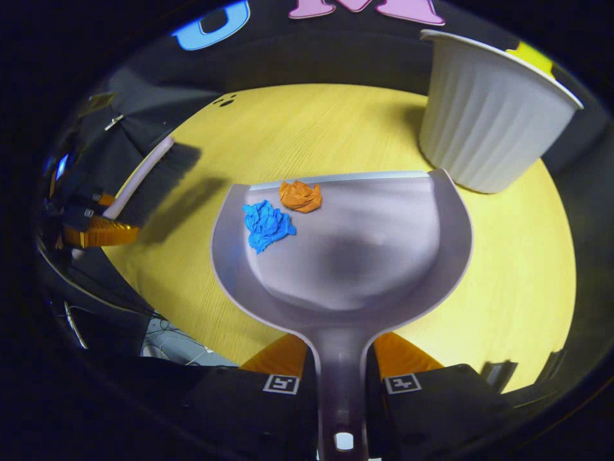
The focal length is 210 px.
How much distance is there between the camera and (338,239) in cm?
16.9

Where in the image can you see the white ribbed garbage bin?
(486, 115)

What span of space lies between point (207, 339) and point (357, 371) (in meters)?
0.162

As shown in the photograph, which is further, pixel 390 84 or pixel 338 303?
pixel 390 84

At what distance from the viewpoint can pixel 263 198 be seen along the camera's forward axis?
7.89 inches

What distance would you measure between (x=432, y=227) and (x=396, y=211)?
3.5 centimetres

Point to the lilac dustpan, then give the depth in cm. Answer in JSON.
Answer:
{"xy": [364, 256], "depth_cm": 15.8}

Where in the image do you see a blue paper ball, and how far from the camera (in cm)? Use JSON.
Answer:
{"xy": [267, 224], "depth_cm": 18.5}

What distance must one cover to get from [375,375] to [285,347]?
2.15 inches

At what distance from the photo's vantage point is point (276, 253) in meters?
0.179

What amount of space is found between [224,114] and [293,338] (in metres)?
0.447

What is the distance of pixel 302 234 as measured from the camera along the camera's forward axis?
17.9 cm

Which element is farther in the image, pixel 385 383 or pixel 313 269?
pixel 313 269

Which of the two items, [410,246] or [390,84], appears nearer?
[410,246]

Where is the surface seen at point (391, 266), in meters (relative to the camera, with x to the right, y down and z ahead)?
(0.066, 0.032, 0.148)

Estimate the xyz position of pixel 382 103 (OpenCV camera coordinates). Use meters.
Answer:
(0.114, -0.242, 0.261)

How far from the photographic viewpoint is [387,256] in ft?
0.501

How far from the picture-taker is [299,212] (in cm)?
18.7

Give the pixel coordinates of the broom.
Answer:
[137,177]

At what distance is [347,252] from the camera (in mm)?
163

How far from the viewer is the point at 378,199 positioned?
0.561ft

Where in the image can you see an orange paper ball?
(300, 195)
